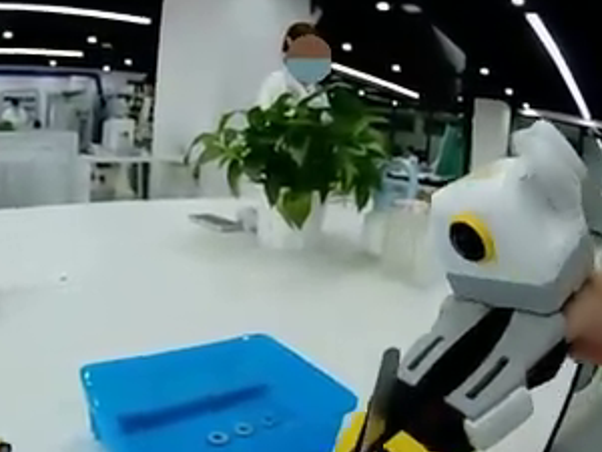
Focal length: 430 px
Question: which one is more distant point (35, 294) or the blue container near (205, 420)
Answer: point (35, 294)

Question: Camera distance of point (193, 35), in metres?
Answer: around 3.025 m

Question: Find the depth of point (398, 286). In metres, please.
Answer: around 0.718 m

Question: Estimate the real-world distance between the blue container near (205, 420) and point (193, 35). In metres, please.
Answer: around 3.270 m

Question: Okay, point (11, 426) versus point (498, 416): which one's closer to the camera?
Answer: point (498, 416)

Question: For this image, determine the depth of point (269, 145). In metres, please.
Answer: around 0.760 m

Question: Please verify whether the lens is less than 1 m from point (267, 51). (yes/no)
Answer: no

